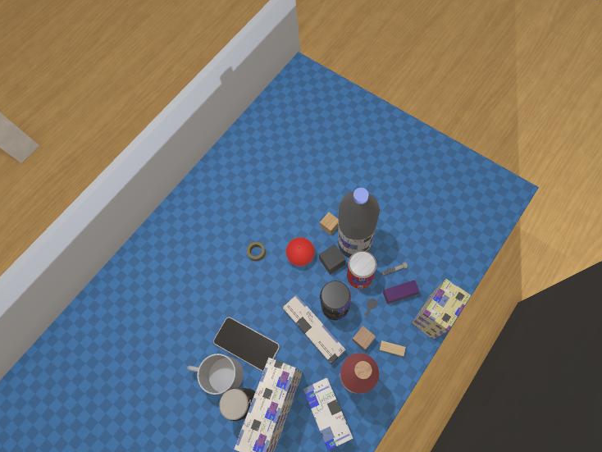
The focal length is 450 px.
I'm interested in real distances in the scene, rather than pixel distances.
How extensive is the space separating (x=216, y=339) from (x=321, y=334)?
259 mm

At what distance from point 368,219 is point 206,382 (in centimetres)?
53.4

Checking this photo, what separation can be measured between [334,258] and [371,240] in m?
0.107

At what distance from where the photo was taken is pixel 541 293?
1.679 metres

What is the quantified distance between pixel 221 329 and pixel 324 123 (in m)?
0.647

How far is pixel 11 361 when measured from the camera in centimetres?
112.5

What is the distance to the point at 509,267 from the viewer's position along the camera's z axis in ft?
6.490

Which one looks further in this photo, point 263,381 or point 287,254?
point 287,254

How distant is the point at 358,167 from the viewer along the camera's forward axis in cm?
126.4

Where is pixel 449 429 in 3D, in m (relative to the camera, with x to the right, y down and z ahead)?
(0.559, 0.768, 1.706)

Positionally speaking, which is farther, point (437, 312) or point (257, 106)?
point (257, 106)

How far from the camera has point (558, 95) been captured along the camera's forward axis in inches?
89.01

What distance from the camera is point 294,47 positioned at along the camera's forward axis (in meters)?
1.385

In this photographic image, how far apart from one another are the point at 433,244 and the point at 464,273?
0.105 m

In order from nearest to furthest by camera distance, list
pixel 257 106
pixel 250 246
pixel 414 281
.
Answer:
pixel 414 281
pixel 250 246
pixel 257 106

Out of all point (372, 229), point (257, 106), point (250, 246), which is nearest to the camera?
point (372, 229)

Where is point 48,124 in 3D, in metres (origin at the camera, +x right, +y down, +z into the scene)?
(-1.334, -0.538, 2.416)

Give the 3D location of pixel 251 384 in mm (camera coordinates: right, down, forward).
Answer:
(-118, 377, 1086)

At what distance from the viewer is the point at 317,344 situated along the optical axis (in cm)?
107.0

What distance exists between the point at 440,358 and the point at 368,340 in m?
0.952

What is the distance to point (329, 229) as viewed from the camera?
1.167m

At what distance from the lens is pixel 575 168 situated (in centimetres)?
211.8

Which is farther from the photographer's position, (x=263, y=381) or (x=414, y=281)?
(x=414, y=281)
